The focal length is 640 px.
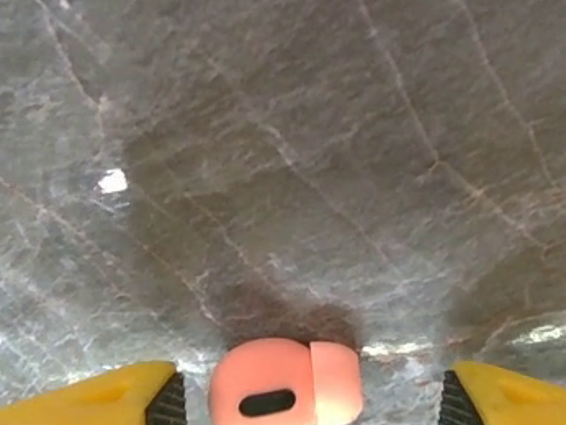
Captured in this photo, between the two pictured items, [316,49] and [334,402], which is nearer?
[316,49]

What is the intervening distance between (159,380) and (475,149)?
0.163ft

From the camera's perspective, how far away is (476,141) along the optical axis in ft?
0.246

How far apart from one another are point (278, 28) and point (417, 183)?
2.6 cm

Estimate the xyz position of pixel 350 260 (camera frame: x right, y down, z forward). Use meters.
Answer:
(0.009, 0.006, 0.088)

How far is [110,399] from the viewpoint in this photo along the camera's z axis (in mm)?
81

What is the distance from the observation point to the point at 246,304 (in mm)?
96

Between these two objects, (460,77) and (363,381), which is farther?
(363,381)

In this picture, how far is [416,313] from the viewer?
0.092 meters

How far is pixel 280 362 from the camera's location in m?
0.091

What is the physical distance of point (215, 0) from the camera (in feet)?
0.229

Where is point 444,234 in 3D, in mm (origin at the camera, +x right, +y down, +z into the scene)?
(21, 3, 84)

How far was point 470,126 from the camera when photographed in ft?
0.243

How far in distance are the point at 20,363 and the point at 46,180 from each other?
0.039 meters

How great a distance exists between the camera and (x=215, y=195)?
8.5 cm

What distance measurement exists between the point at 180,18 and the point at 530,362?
69 millimetres

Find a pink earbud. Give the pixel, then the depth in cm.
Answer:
(282, 388), 9.0 cm
